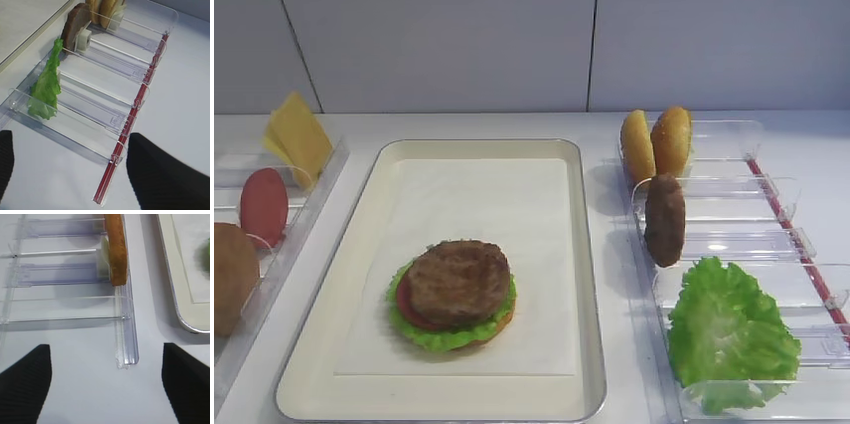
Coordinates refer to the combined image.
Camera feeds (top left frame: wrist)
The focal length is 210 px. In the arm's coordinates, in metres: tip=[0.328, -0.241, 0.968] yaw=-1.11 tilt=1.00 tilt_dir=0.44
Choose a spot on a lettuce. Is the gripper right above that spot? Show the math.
Lettuce: pixel (46, 85)
Where the gripper would land: (66, 201)
Gap right in the image ≈ -0.030 m
Gap up in the image ≈ 0.123 m
Image right, in the arm's axes = (cos(yaw), sin(yaw)) = (cos(-1.11), sin(-1.11)) = (0.445, -0.896)
Image up, in the arm's axes = (-sin(yaw), cos(yaw)) = (0.896, 0.445)
Move = gap right × image right + gap up × image up = -0.030 × (0.445, -0.896) + 0.123 × (0.896, 0.445) = (0.097, 0.082) m
Target = tip + move = (0.328, -0.241) + (0.097, 0.082) = (0.425, -0.159) m
Distance to move = √(0.097² + 0.082²) = 0.127 m
Lined up (within 0.02 m)? 0.127 ≥ 0.02, so no
